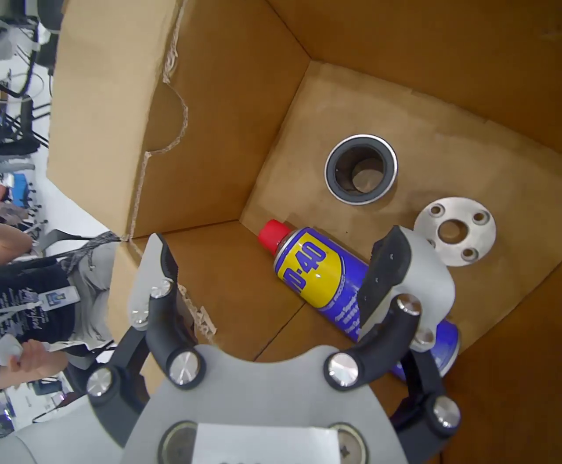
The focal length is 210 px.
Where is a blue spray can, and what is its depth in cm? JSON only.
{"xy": [313, 265], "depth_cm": 19.0}
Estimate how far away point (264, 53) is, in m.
0.18
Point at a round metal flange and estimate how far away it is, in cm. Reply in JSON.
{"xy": [477, 221], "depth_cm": 15.4}
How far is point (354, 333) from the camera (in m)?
0.18
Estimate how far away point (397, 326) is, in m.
0.06
